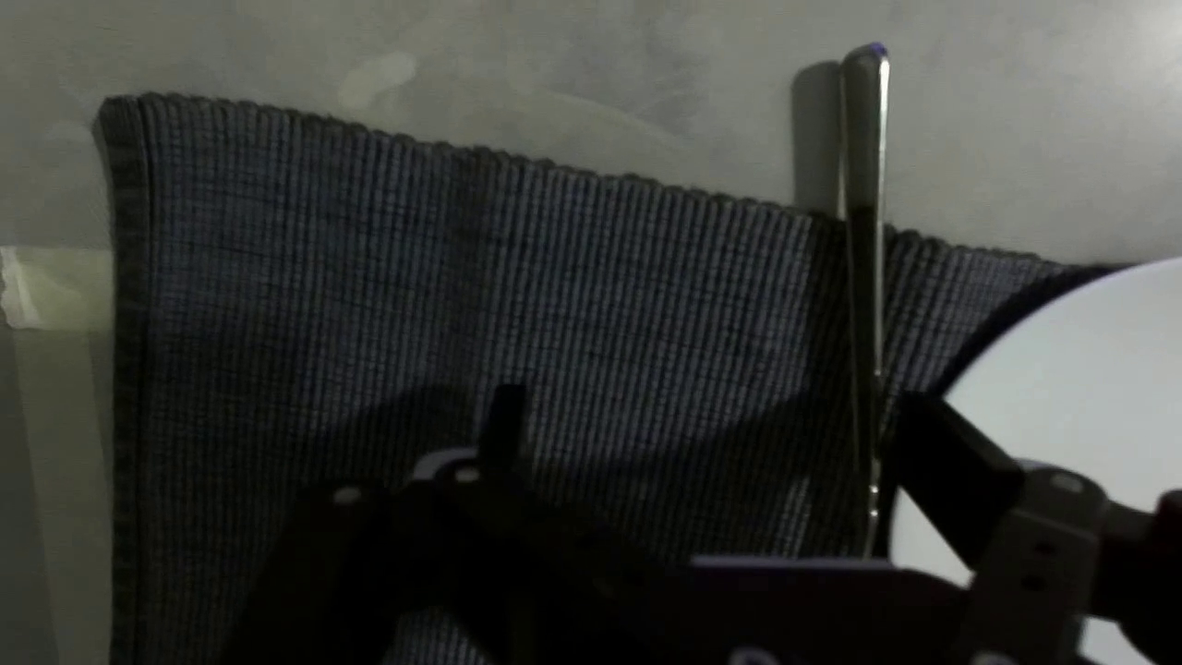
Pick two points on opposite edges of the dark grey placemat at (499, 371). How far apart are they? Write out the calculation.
Physical size ≈ 20.0 cm
Opposite edges: (117, 380), (848, 364)
Size in the image = √((848 - 117)² + (380 - 364)²) = 731 px
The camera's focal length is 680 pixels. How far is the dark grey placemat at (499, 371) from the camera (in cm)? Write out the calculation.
Depth = focal length × physical size / size in the image = 680 × 20.0 / 731 = 18.6 cm
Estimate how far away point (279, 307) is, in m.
0.184
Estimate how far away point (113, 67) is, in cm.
17.8
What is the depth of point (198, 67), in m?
0.176
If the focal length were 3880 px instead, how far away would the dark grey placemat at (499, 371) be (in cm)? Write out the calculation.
Depth = focal length × physical size / size in the image = 3880 × 20.0 / 731 = 106.2 cm
